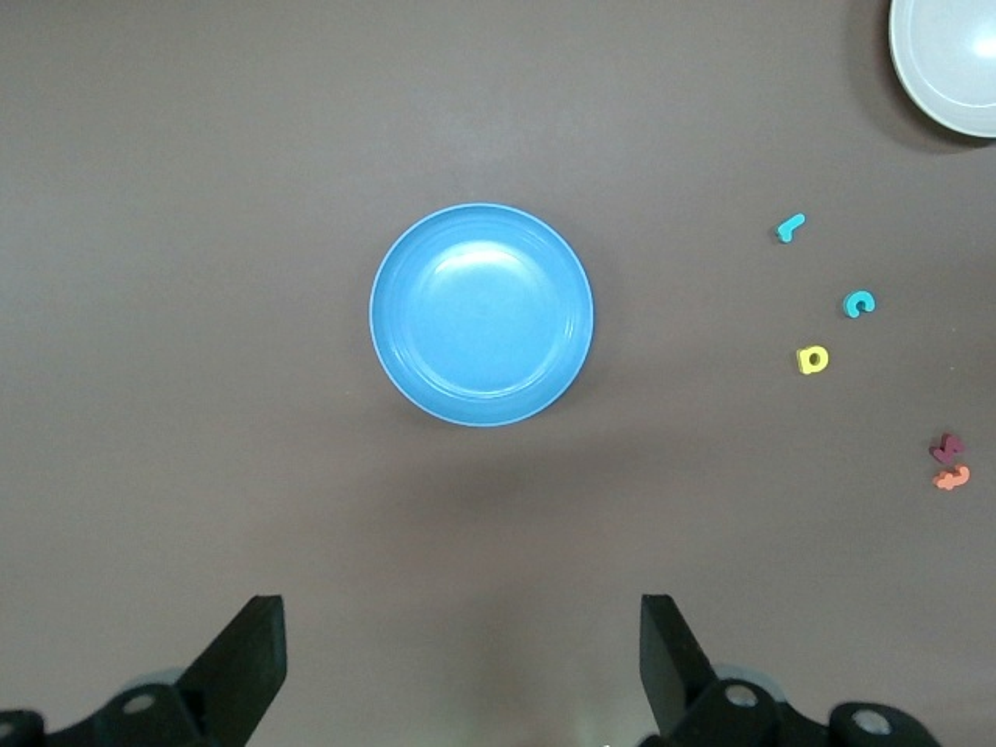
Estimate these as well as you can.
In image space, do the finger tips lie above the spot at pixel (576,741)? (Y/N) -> Y.
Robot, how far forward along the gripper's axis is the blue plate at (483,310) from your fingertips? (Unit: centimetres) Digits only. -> 39.1
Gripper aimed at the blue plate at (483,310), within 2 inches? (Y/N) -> N.
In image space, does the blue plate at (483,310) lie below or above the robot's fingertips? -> Above.
